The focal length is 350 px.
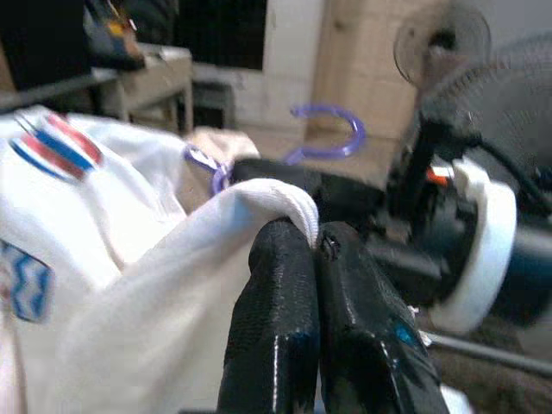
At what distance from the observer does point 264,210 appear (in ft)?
0.305

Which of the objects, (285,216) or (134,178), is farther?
(134,178)

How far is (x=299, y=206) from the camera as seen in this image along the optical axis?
88mm

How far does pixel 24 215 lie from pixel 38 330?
6.5cm

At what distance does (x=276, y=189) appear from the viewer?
9.1 centimetres

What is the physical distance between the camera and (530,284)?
0.429ft

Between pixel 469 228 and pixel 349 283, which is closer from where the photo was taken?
pixel 349 283

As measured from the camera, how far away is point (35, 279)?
0.627 ft

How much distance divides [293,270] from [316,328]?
0.013 meters

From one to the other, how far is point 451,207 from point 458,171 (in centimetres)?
2.5

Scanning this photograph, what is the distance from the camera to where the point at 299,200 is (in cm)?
8.8

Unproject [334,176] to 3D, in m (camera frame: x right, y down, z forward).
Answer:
(0.026, -0.015, 0.165)

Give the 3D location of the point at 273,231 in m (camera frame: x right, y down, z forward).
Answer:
(-0.001, 0.005, 0.082)

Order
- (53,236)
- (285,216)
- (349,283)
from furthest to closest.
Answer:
(53,236)
(285,216)
(349,283)

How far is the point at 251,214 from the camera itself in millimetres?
96

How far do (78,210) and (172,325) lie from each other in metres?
0.137

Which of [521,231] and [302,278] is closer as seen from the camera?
[302,278]

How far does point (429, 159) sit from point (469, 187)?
2.0 centimetres

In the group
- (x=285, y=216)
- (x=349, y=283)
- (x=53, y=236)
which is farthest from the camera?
(x=53, y=236)

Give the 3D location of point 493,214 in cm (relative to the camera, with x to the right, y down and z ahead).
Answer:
(8.0, 0.2, 12.8)

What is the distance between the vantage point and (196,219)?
104 mm

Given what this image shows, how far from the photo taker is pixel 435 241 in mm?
135

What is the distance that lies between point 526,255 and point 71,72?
3.502 ft
